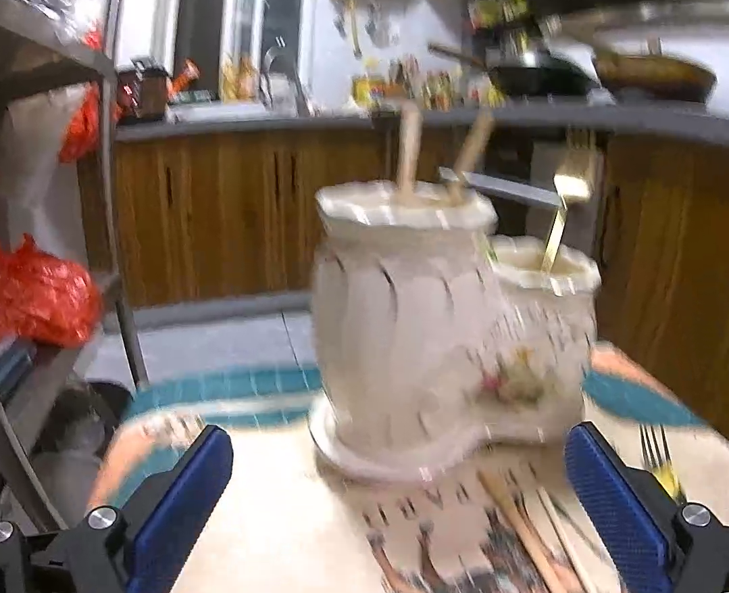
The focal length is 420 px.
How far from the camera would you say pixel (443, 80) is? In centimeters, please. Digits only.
171.5
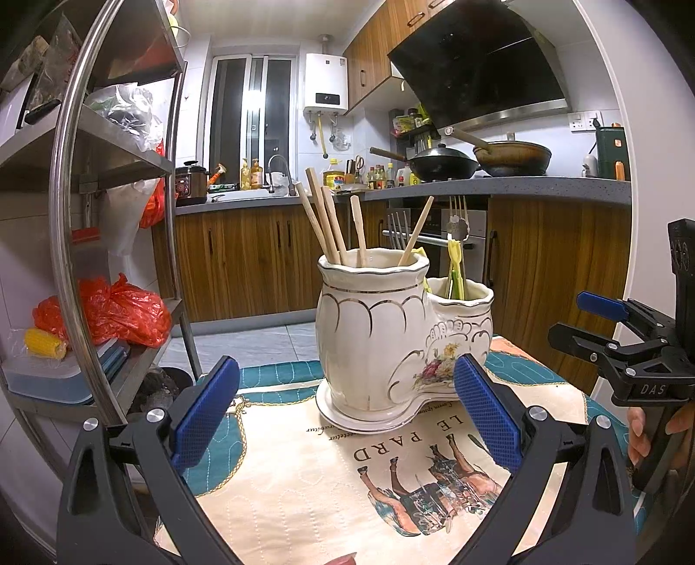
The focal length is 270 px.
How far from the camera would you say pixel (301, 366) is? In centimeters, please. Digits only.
30.4
